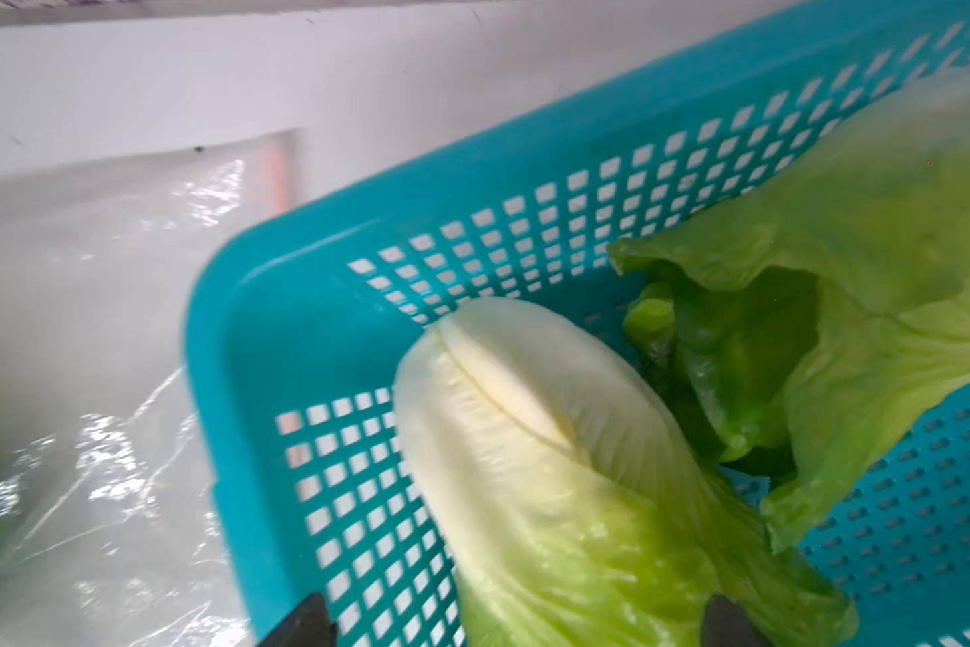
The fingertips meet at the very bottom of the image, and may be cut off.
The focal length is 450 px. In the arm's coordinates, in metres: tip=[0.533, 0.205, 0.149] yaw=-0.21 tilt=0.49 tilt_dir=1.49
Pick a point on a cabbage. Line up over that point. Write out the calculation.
Cabbage: at (593, 533)
Where the gripper would land: (524, 537)
Error right in the image ≈ 0.022 m
Error up in the image ≈ 0.004 m
Image right, in the arm's axes = (cos(yaw), sin(yaw)) = (cos(-0.21), sin(-0.21)) = (0.978, -0.208)
Image up, in the arm's axes = (-sin(yaw), cos(yaw)) = (0.208, 0.978)
Move = error right × image right + error up × image up = 0.022 × (0.978, -0.208) + 0.004 × (0.208, 0.978) = (0.022, -0.001) m
Target = tip + move = (0.533, 0.205) + (0.022, -0.001) = (0.555, 0.204) m
Distance to move = √(0.022² + (-0.001)²) = 0.022 m
Lined up already (within 0.02 m)? 0.022 ≥ 0.02, so no
